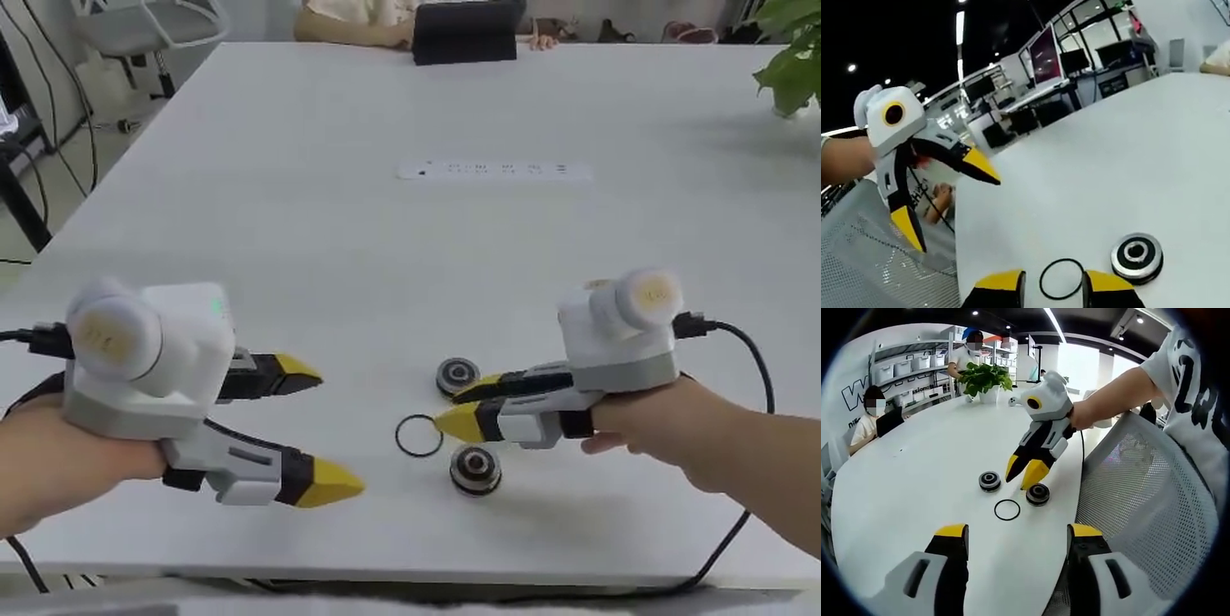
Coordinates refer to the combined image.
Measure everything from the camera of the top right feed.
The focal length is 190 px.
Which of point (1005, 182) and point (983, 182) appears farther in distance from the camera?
point (983, 182)

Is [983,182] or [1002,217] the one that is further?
[983,182]

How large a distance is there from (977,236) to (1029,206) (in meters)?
0.09

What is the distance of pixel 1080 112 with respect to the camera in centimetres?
62.1

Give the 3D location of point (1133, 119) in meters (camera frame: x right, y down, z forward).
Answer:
(0.246, -0.087, 0.392)

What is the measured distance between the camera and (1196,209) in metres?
0.13

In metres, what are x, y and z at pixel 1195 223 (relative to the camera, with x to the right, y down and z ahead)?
(0.155, 0.061, 0.117)

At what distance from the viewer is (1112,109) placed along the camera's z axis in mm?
522

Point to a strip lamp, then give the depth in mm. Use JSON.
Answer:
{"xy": [959, 27], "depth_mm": 2411}

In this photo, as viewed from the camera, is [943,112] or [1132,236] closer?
[1132,236]

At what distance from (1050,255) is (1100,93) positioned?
1.97 m

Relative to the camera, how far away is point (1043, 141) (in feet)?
1.66

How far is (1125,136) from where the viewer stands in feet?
1.09

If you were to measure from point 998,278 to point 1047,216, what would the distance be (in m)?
0.15

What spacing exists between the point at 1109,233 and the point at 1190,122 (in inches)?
11.88

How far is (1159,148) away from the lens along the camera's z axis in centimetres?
24.8

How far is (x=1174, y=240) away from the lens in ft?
0.39

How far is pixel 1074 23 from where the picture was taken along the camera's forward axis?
10.623 feet
